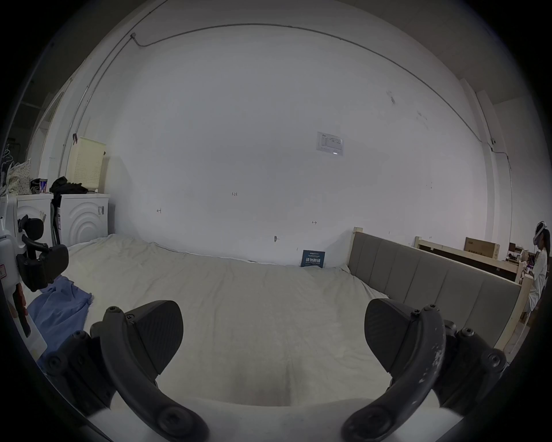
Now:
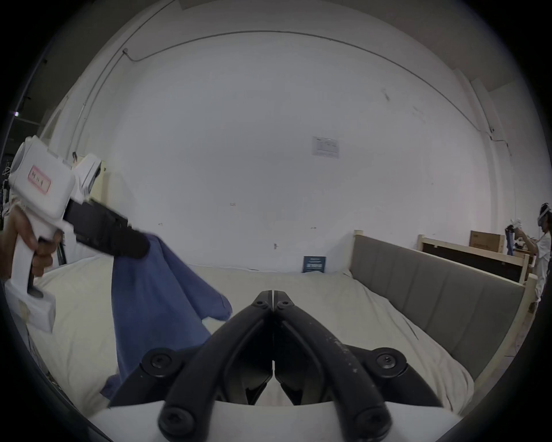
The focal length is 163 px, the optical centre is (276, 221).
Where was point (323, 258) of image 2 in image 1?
[322, 253]
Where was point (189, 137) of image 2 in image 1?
[194, 125]
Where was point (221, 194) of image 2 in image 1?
[223, 183]
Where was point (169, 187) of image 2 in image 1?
[170, 174]
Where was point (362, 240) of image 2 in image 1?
[362, 237]
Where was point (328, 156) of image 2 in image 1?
[332, 152]
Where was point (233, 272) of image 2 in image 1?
[231, 263]
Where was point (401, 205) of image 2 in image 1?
[400, 206]
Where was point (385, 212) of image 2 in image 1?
[384, 211]
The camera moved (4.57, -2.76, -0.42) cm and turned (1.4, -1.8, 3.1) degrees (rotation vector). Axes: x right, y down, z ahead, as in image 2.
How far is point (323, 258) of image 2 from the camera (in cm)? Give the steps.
Same point in image 1: (322, 253)
Lens distortion: small
Without the rotation = (322, 253) rotated by (-1.4, 1.8, -3.1) degrees = (330, 255)
Shift in x = 330 - 323 = 7 px, too small to triangulate
Depth ≈ 121.5 cm
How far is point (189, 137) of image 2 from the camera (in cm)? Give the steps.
Same point in image 1: (194, 125)
Lens distortion: too large to triangulate
Depth ≈ 113.3 cm
